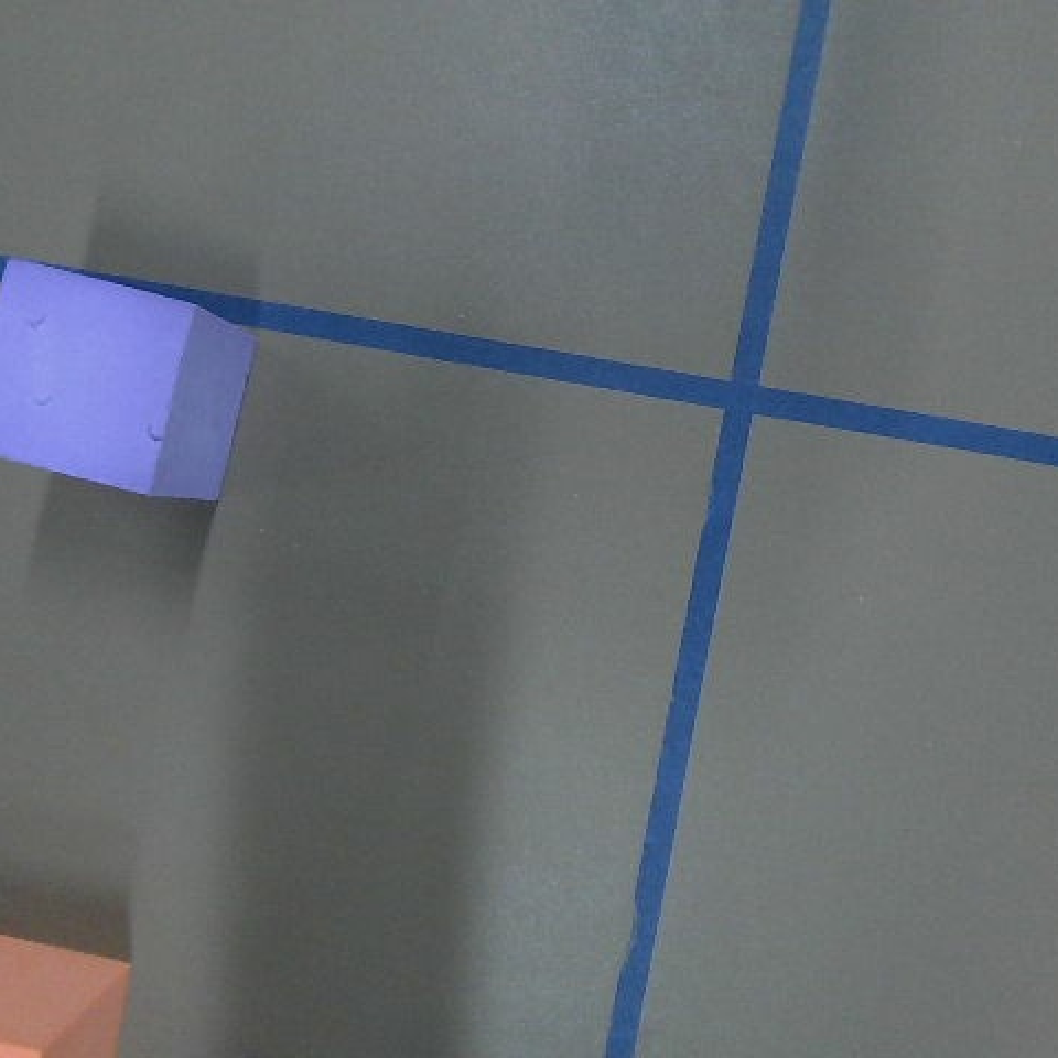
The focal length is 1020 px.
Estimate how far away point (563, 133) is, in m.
0.36
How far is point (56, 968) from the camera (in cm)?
35.2
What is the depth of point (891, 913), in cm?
35.4
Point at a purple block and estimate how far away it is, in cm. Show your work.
Position in the image: (111, 384)
Edge pixels: (88, 477), (135, 289)
Apparent size = √((135 - 88)² + (477 - 289)²) = 194 px
Real size ≈ 5.9 cm
Depth = focal length · real size / apparent size = 1020 · 5.9 / 194 = 31.0 cm
